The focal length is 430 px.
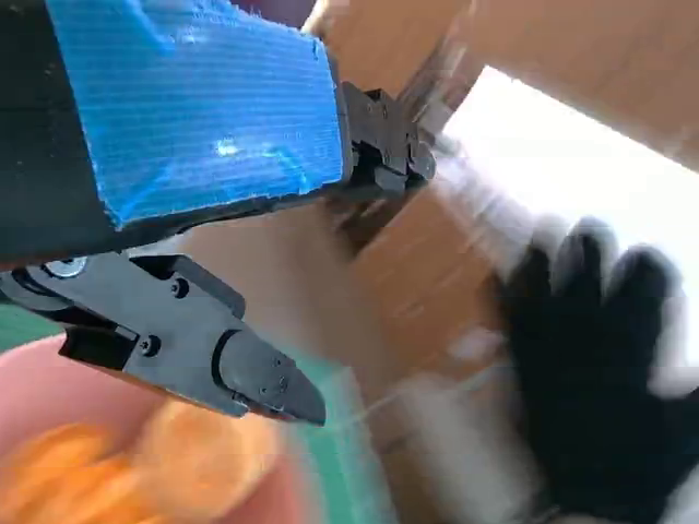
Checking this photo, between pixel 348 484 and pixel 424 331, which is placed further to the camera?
pixel 424 331

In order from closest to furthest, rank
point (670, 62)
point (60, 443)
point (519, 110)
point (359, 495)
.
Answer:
point (60, 443)
point (359, 495)
point (670, 62)
point (519, 110)

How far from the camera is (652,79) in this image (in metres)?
1.82

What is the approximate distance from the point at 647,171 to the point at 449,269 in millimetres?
977

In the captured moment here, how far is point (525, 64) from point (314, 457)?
259.4cm

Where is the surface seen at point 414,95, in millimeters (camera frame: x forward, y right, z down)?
(3134, 487, -1243)

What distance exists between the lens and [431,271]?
2.36m

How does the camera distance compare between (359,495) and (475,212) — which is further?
(475,212)

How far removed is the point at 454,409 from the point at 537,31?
7.240 feet

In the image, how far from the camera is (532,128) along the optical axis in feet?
7.86

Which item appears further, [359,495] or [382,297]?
[382,297]

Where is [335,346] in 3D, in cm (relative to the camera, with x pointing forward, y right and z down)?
(190.3, -5.4, 36.3)

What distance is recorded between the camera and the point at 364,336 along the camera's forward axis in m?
2.14

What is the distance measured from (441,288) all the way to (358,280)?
589 millimetres

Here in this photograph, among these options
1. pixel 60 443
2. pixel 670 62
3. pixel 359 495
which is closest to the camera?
pixel 60 443

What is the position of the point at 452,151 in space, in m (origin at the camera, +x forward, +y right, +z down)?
(2.759, 0.675, -0.733)

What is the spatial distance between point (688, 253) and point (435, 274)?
3.602 ft

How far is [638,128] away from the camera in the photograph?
5.977 feet

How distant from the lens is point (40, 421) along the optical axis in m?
0.21

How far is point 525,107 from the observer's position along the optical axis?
96.88 inches

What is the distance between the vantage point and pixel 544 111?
92.59 inches

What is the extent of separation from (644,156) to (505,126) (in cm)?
85.3

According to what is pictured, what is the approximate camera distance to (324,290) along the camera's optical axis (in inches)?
88.41
